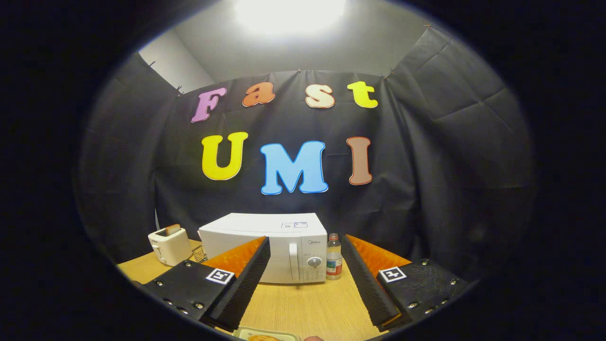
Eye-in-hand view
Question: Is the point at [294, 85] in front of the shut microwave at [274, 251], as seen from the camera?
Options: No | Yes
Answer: No

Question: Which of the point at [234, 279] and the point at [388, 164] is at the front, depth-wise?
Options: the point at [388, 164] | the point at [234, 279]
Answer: the point at [234, 279]

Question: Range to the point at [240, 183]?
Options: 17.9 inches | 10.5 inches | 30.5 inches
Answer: 30.5 inches

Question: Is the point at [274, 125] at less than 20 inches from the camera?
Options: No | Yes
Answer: No

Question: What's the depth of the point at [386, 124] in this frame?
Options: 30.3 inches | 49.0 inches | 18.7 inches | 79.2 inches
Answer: 30.3 inches

